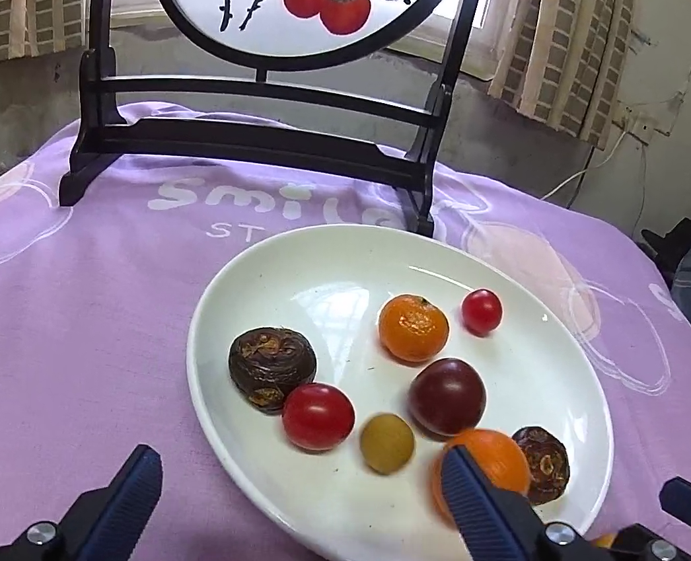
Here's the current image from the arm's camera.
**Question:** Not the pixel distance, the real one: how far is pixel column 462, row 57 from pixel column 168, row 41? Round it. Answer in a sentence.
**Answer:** Between pixel column 462, row 57 and pixel column 168, row 41, the distance is 81 centimeters.

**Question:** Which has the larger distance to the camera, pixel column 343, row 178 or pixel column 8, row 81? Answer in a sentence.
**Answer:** Comparing pixel column 343, row 178 with pixel column 8, row 81, the object at greater depth is pixel column 8, row 81.

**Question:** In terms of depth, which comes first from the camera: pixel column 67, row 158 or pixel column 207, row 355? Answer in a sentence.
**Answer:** Of pixel column 67, row 158 and pixel column 207, row 355, nearest the camera position is pixel column 207, row 355.

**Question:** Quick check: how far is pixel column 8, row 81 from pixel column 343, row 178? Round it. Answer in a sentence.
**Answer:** The actual distance between pixel column 8, row 81 and pixel column 343, row 178 is close to 111 centimeters.

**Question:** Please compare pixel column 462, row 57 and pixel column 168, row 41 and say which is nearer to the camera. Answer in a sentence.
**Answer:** Between pixel column 462, row 57 and pixel column 168, row 41, the one closer to the camera is pixel column 462, row 57.

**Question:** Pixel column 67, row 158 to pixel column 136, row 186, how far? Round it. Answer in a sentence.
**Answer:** The 3D distance between pixel column 67, row 158 and pixel column 136, row 186 comes to 12 centimeters.

